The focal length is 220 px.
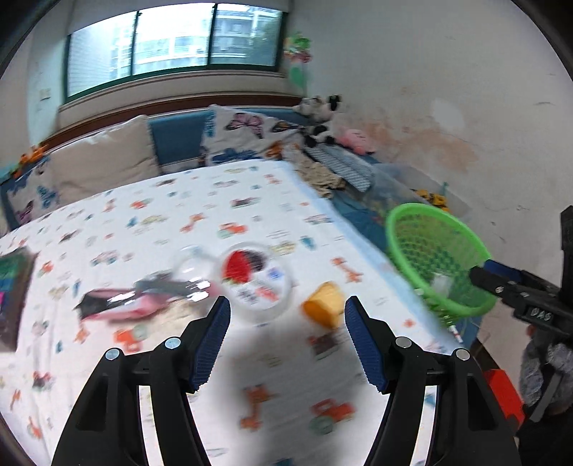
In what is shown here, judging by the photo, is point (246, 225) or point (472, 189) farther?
point (472, 189)

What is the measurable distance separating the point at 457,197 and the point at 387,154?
473 mm

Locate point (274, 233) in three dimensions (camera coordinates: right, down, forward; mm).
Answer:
(-18, -17, 348)

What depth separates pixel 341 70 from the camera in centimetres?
108.9

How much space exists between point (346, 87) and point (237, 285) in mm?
1454

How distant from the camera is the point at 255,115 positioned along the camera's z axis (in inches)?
41.93

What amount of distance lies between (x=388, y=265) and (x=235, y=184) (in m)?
0.343

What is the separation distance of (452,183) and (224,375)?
1.100m

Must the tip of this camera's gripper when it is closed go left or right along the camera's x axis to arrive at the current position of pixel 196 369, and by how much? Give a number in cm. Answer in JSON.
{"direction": "left", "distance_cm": 3.2}

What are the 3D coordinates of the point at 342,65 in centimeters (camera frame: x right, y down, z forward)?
(37.1, -117.5, 106.0)

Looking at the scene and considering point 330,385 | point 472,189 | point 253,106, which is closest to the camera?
point 330,385

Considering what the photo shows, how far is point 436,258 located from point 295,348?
437 mm

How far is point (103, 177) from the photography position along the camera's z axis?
29.06 inches

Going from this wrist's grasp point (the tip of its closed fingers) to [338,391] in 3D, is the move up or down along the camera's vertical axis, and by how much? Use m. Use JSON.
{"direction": "down", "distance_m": 0.111}

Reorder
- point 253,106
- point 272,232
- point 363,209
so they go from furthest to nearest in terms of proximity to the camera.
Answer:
1. point 253,106
2. point 363,209
3. point 272,232

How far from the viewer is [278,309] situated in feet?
0.810

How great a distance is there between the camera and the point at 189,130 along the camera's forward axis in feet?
3.242

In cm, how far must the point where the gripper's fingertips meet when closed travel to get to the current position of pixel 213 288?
9.3

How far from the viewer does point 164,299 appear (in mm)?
173

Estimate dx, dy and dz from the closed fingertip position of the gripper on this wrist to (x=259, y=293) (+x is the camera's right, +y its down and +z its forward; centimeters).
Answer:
(-2.8, 1.7, 9.6)

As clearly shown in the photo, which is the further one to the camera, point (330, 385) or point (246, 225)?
point (246, 225)

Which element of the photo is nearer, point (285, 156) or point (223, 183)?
point (223, 183)

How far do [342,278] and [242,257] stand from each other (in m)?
0.140

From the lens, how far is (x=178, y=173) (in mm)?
477

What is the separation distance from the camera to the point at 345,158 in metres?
1.107

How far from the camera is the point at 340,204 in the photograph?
1.038m

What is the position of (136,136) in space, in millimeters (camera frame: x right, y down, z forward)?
(-723, -518, 792)
